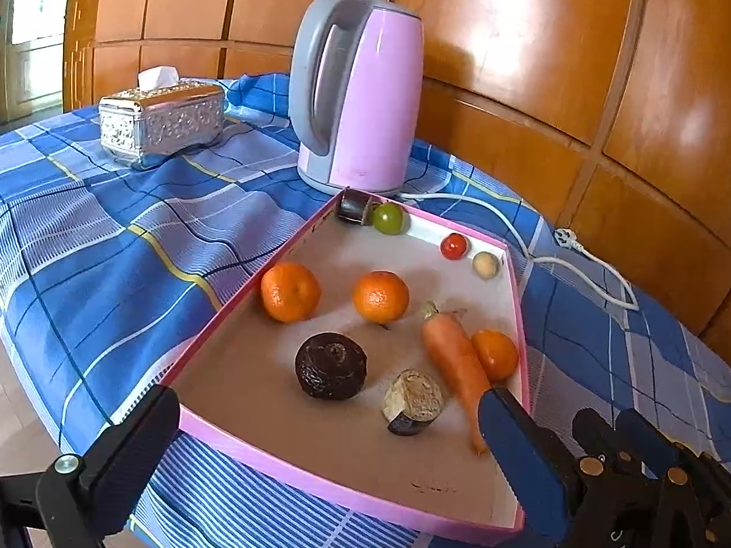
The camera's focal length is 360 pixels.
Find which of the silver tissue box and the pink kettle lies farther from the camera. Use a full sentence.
Comparing the silver tissue box with the pink kettle, the object at greater depth is the silver tissue box.
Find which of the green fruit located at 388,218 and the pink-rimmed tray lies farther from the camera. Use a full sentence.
Comparing the green fruit located at 388,218 with the pink-rimmed tray, the object at greater depth is the green fruit.
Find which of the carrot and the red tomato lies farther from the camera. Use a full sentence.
Comparing the carrot with the red tomato, the object at greater depth is the red tomato.
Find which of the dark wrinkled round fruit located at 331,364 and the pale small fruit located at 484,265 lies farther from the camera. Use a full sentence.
Comparing the dark wrinkled round fruit located at 331,364 with the pale small fruit located at 484,265, the object at greater depth is the pale small fruit.
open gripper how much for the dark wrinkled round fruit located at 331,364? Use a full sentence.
The dark wrinkled round fruit located at 331,364 has a width of 4.1 centimeters.
